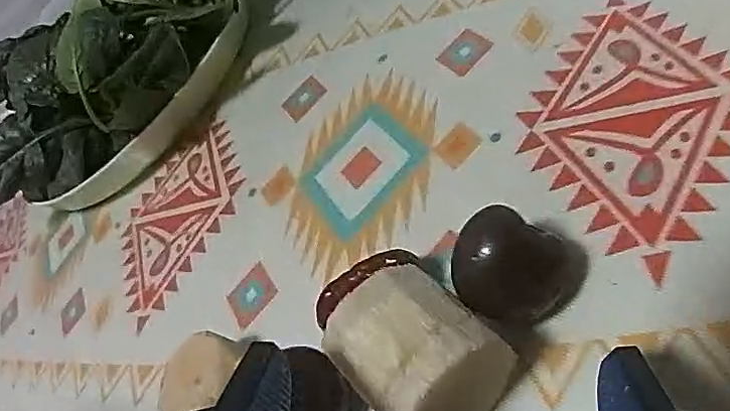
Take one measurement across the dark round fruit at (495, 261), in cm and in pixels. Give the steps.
Physical size ≈ 3.0 cm
Edge pixels: (457, 238), (563, 303)
Size in pixels = √((563 - 457)² + (303 - 238)²) = 124 px
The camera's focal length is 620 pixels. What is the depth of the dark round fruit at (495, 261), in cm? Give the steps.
Depth = focal length × physical size / size in pixels = 620 × 3.0 / 124 = 15.0 cm
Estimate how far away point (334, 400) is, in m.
0.14
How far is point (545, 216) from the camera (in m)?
0.17
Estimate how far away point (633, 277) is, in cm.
14.5
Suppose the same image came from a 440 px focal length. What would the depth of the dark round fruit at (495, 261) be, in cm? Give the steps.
Depth = focal length × physical size / size in pixels = 440 × 3.0 / 124 = 10.6 cm
